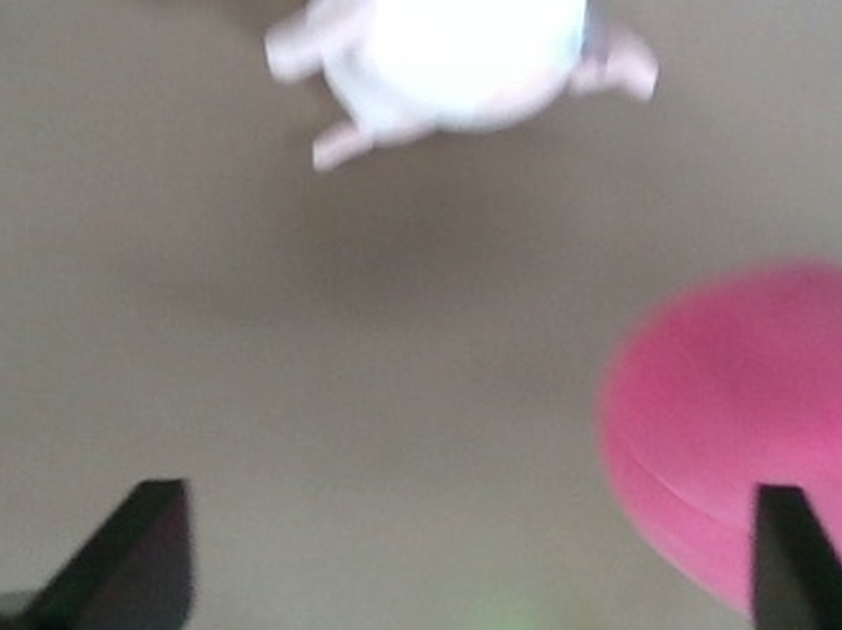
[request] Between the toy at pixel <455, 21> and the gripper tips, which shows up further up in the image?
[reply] The toy at pixel <455, 21>.
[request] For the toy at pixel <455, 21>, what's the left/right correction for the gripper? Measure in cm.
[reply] Left: 2.0 cm.
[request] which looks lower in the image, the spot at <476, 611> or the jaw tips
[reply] The spot at <476, 611>.
